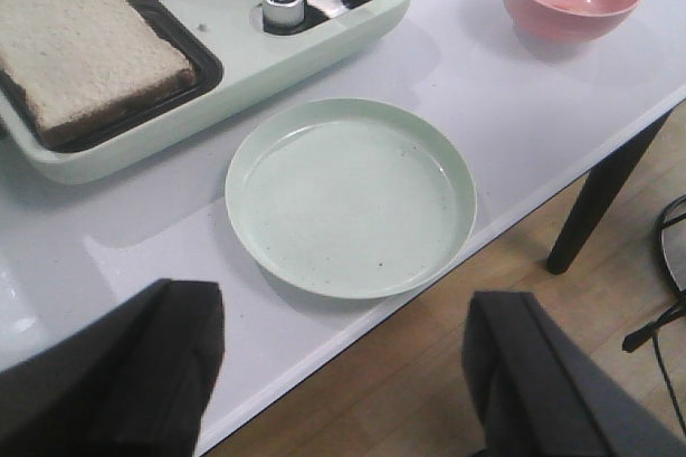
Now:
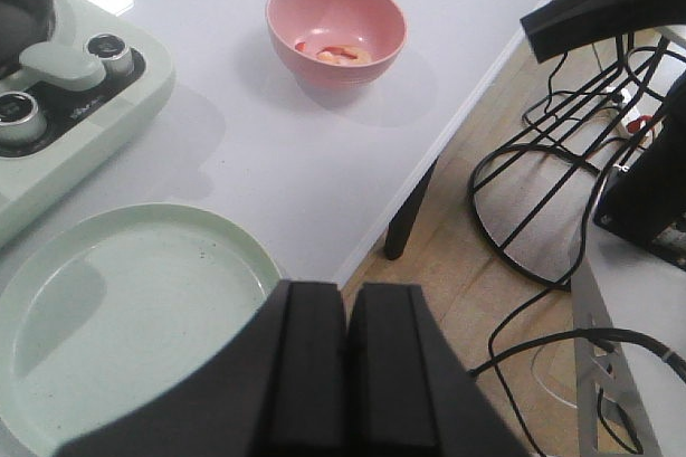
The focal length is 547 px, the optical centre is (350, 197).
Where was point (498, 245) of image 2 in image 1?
[681, 289]
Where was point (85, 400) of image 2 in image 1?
[291, 235]
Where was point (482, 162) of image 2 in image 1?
[678, 200]
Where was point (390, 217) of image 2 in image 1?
[589, 166]
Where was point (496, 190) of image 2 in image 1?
out of view
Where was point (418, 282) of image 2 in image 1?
[577, 303]
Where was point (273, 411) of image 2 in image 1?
on the gripper
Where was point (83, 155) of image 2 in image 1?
[326, 47]
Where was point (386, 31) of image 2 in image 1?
out of view
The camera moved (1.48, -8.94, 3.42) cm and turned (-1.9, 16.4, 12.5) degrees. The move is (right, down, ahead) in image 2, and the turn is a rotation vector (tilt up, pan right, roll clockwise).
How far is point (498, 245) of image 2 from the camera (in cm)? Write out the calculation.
Match in image 1: (681, 289)
Lens distortion: small
Without the rotation = (681, 289) rotated by (1.9, -16.4, -12.5) degrees = (503, 212)
Disparity in y = 212 - 245 = -33 px
Pixels from centre = 212 - 197 = 15 px
Depth = (focal length * move down - pixels from centre * move ahead) / disparity = (547 * (-8.94) - 15 * 3.42) / (-33) = (-4890.18 - 51.3) / (-33) = -4941.48 / (-33) = 149.7 cm
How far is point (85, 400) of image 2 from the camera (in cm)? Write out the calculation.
Match in image 1: (291, 235)
Lens distortion: small
Without the rotation = (291, 235) rotated by (1.9, -16.4, -12.5) degrees = (133, 250)
Disparity in y = 250 - 400 = -150 px
Pixels from centre = 250 - 197 = 53 px
Depth = (focal length * move down - pixels from centre * move ahead) / disparity = (547 * (-8.94) - 53 * 3.42) / (-150) = (-4890.18 - 181.26) / (-150) = -5071.44 / (-150) = 33.8 cm
